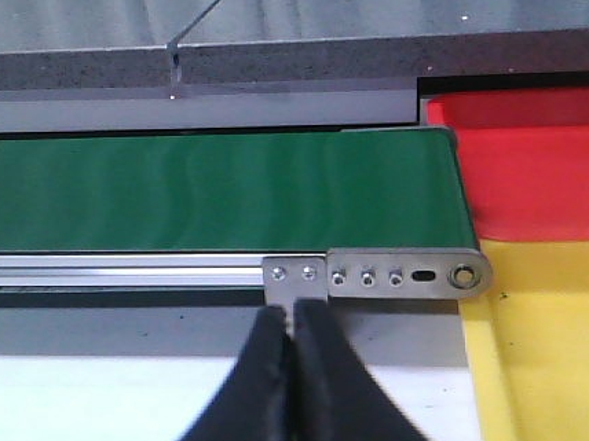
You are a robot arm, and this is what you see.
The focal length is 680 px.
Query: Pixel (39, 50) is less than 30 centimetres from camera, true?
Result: No.
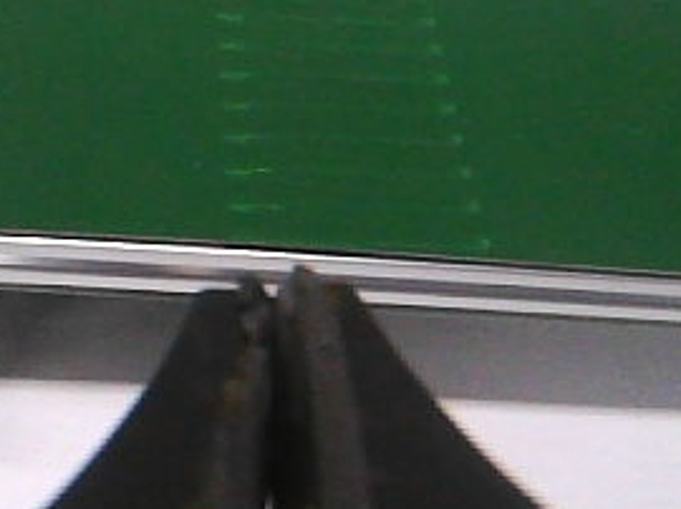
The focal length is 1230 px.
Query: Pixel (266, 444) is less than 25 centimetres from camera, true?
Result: Yes.
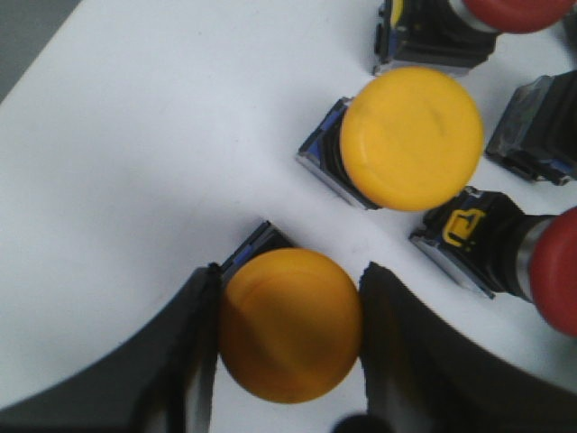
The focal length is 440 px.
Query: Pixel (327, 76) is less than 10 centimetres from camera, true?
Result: No.
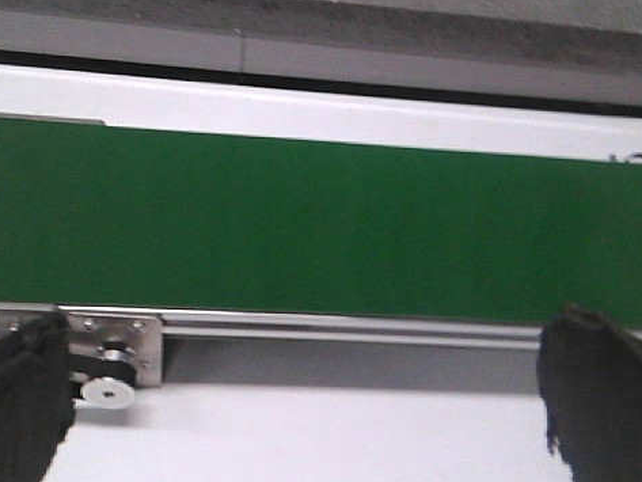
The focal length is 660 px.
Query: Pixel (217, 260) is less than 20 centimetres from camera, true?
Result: No.
